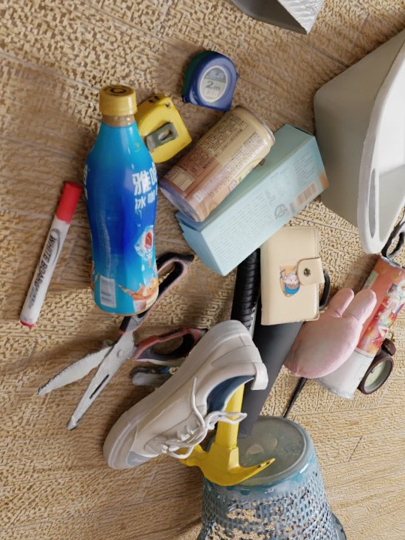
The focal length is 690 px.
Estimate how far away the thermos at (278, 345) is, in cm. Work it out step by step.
Edge pixels: (330, 278), (238, 437)
Actual size parallel to the image plane ≈ 23.9 cm
Size in pixels = sqrt((330 - 238)^2 + (437 - 278)^2) = 184 px
Distance from the camera = focal length * actual size / size in pixels = 690 * 23.9 / 184 = 89.6 cm
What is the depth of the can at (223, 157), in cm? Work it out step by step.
Edge pixels: (261, 120), (175, 207)
Actual size parallel to the image plane ≈ 12.3 cm
Size in pixels = sqrt((261 - 175)^2 + (207 - 120)^2) = 122 px
Distance from the camera = focal length * actual size / size in pixels = 690 * 12.3 / 122 = 69.6 cm
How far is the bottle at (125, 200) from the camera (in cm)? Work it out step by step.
Edge pixels: (121, 85), (119, 315)
Actual size parallel to the image plane ≈ 21.1 cm
Size in pixels = sqrt((121 - 119)^2 + (315 - 85)^2) = 230 px
Distance from the camera = focal length * actual size / size in pixels = 690 * 21.1 / 230 = 63.3 cm
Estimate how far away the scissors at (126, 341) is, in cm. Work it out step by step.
Edge pixels: (174, 251), (44, 394)
Actual size parallel to the image plane ≈ 20.7 cm
Size in pixels = sqrt((174 - 44)^2 + (394 - 251)^2) = 193 px
Distance from the camera = focal length * actual size / size in pixels = 690 * 20.7 / 193 = 74.0 cm
